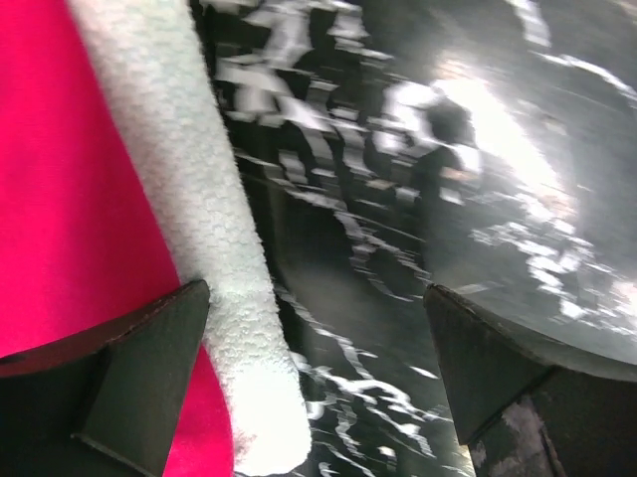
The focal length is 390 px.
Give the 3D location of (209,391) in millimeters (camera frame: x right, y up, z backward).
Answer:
(-45, -61, -157)

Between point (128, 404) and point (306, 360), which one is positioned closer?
point (128, 404)

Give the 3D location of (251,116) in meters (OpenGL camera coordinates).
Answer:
(-0.024, 0.044, -0.137)

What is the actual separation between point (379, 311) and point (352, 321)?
0.042ft

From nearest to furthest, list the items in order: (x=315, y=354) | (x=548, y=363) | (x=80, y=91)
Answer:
(x=548, y=363)
(x=80, y=91)
(x=315, y=354)

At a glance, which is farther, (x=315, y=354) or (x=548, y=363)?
(x=315, y=354)

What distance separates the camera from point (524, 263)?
5.90 inches

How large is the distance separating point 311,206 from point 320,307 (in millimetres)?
47

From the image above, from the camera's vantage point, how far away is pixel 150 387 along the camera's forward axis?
4.01 inches

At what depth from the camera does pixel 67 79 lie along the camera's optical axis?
0.398 ft

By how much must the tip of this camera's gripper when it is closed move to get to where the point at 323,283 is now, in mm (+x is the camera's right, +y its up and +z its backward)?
(4, 2, -15)

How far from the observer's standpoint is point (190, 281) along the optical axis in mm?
143

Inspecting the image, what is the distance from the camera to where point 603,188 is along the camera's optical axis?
134 mm

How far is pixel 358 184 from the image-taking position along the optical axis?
143 mm

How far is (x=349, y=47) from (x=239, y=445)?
16.4 centimetres

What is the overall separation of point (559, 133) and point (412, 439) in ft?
0.526

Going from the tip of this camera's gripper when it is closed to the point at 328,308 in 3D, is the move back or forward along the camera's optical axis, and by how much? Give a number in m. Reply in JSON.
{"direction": "forward", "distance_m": 0.020}

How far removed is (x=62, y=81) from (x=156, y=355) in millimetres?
91

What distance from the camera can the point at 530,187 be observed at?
0.449 ft

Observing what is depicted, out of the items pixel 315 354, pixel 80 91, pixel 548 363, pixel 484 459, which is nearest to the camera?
pixel 548 363

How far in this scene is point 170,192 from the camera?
5.35 inches

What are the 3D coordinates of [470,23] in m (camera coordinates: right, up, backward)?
(0.046, 0.067, -0.117)

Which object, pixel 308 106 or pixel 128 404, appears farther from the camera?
pixel 308 106

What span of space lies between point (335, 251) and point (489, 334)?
0.074 m

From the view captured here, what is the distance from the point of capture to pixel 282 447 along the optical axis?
173mm

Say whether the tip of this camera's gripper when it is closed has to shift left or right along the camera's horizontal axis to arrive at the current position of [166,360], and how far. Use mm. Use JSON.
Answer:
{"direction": "left", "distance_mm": 43}

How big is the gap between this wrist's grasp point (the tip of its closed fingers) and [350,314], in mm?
28
